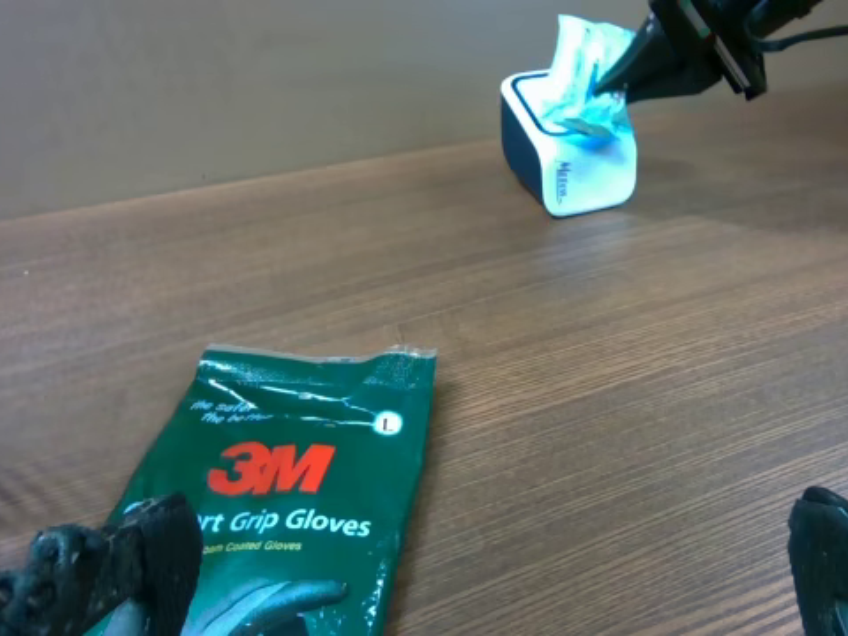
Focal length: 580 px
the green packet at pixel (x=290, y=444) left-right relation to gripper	Left
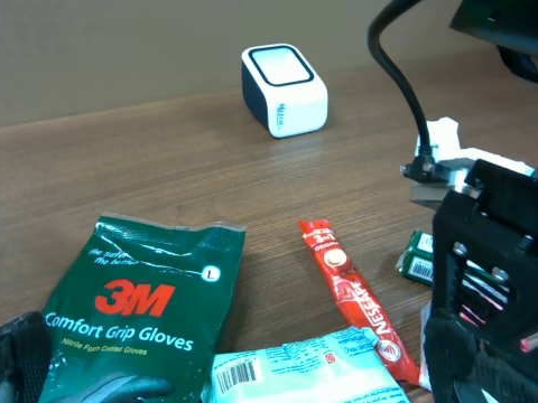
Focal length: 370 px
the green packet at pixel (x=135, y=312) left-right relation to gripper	Left
